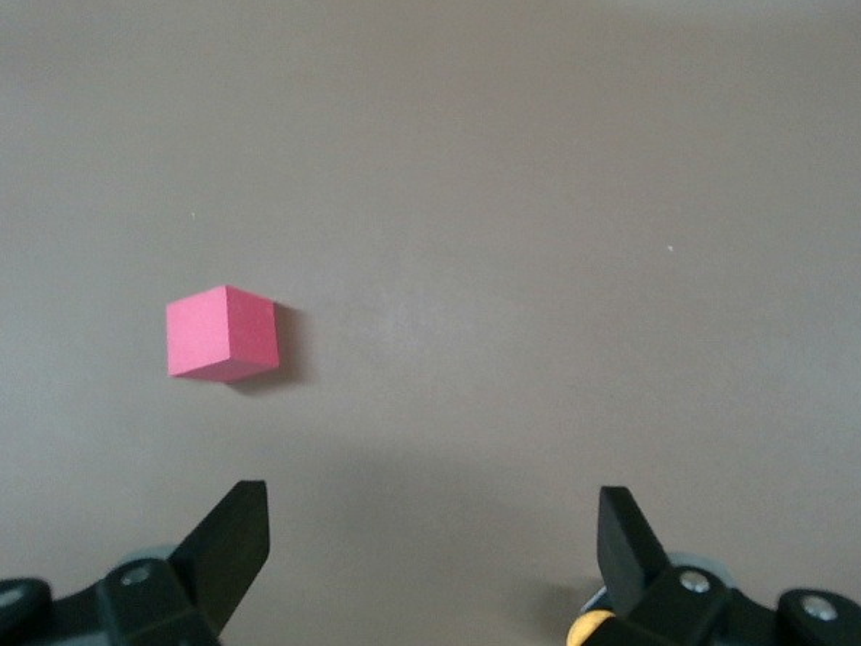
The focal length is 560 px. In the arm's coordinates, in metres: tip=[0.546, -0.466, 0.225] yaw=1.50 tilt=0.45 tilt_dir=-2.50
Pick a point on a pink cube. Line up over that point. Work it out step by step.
Pink cube: at (221, 327)
Where the gripper would land: (560, 475)
Gap right in the image ≈ -0.236 m
Gap up in the image ≈ 0.110 m
Image right, in the arm's axes = (cos(yaw), sin(yaw)) = (cos(1.50), sin(1.50)) = (0.071, 0.997)
Image up, in the arm's axes = (-sin(yaw), cos(yaw)) = (-0.997, 0.071)
Move = gap right × image right + gap up × image up = -0.236 × (0.071, 0.997) + 0.110 × (-0.997, 0.071) = (-0.126, -0.227) m
New position = tip + move = (0.546, -0.466) + (-0.126, -0.227) = (0.420, -0.693) m
Length of the move = √((-0.126)² + (-0.227)²) = 0.260 m
Lined up before the move (within 0.02 m)? 0.260 ≥ 0.02, so no
